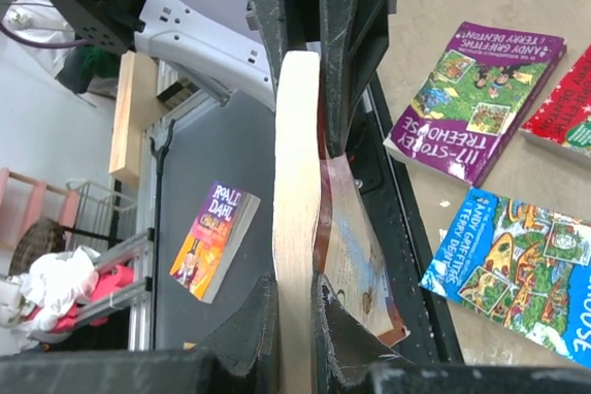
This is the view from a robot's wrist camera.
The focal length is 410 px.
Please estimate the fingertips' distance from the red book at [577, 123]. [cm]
41.6 cm.
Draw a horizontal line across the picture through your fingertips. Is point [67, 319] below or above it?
Below.
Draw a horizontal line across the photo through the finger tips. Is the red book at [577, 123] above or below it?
Above.
